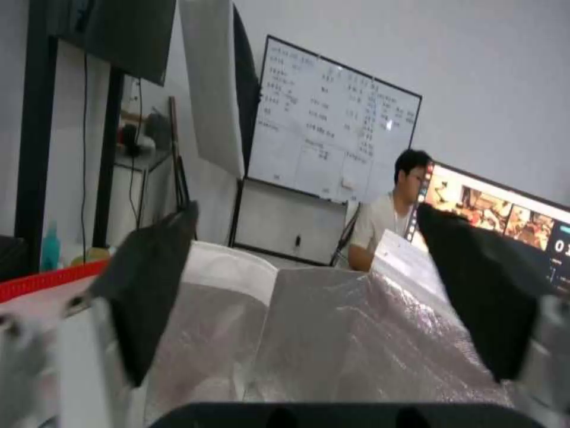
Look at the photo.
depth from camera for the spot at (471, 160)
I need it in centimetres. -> 293.9 centimetres
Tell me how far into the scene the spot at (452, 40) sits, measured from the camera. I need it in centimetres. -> 270.6 centimetres
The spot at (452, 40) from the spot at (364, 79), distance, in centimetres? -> 86.2 centimetres
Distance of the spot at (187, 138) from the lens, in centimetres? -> 265.8 centimetres
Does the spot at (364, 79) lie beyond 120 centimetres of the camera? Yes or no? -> yes
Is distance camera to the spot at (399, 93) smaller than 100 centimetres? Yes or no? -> no
